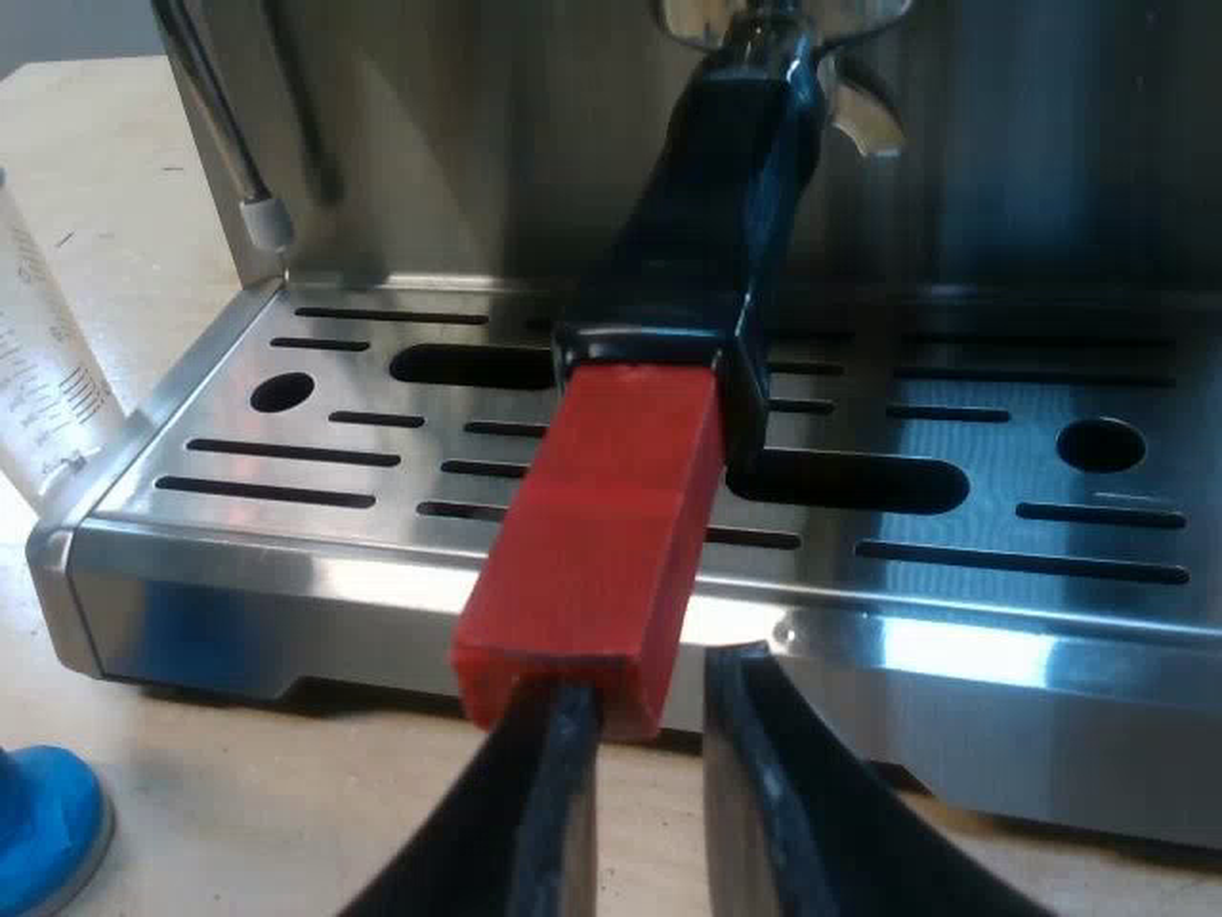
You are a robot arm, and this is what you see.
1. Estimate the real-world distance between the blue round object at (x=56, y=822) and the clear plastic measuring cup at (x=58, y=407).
Roughly 14.4 centimetres.
